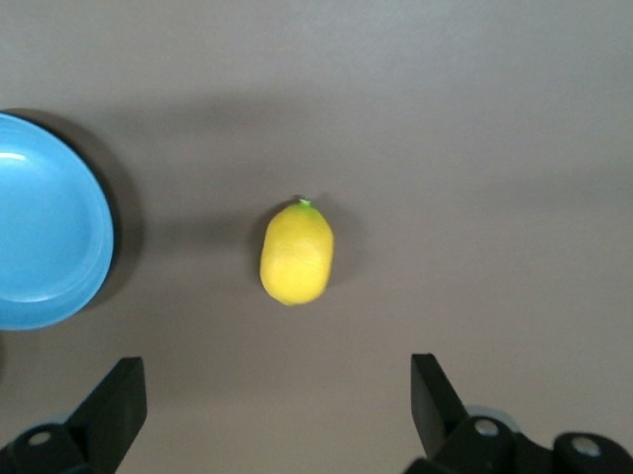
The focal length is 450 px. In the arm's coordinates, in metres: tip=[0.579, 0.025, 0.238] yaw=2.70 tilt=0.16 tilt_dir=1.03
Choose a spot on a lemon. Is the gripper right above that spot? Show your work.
Lemon: at (299, 241)
Spot straight below the gripper: (297, 189)
Error right in the picture ≈ 0.002 m
Error up in the picture ≈ -0.027 m
Picture right, in the arm's axes = (cos(yaw), sin(yaw)) = (cos(2.70), sin(2.70)) = (-0.904, 0.427)
Picture up, in the arm's axes = (-sin(yaw), cos(yaw)) = (-0.427, -0.904)
Move = error right × picture right + error up × picture up = 0.002 × (-0.904, 0.427) + (-0.027) × (-0.427, -0.904) = (0.010, 0.025) m
New position = tip + move = (0.579, 0.025) + (0.010, 0.025) = (0.589, 0.050) m
Distance to move = √(0.010² + 0.025²) = 0.027 m
Lined up (within 0.02 m)? 0.027 ≥ 0.02, so no
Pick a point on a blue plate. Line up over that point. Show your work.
Blue plate: at (23, 230)
Spot straight below the gripper: (297, 189)
Error right in the picture ≈ -0.247 m
Error up in the picture ≈ -0.033 m
Picture right, in the arm's axes = (cos(yaw), sin(yaw)) = (cos(2.70), sin(2.70)) = (-0.904, 0.427)
Picture up, in the arm's axes = (-sin(yaw), cos(yaw)) = (-0.427, -0.904)
Move = error right × picture right + error up × picture up = -0.247 × (-0.904, 0.427) + (-0.033) × (-0.427, -0.904) = (0.237, -0.076) m
New position = tip + move = (0.579, 0.025) + (0.237, -0.076) = (0.816, -0.051) m
Distance to move = √(0.237² + (-0.076)²) = 0.249 m
Lined up already (within 0.02 m)? 0.249 ≥ 0.02, so no
